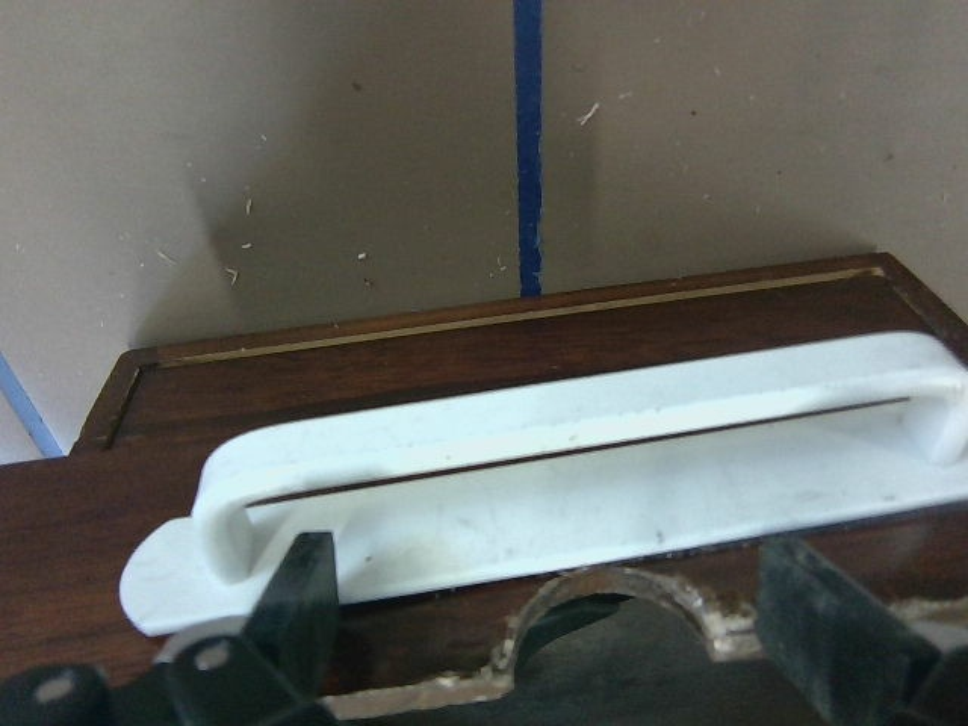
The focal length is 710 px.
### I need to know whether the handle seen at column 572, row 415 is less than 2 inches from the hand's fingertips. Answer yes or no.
Yes

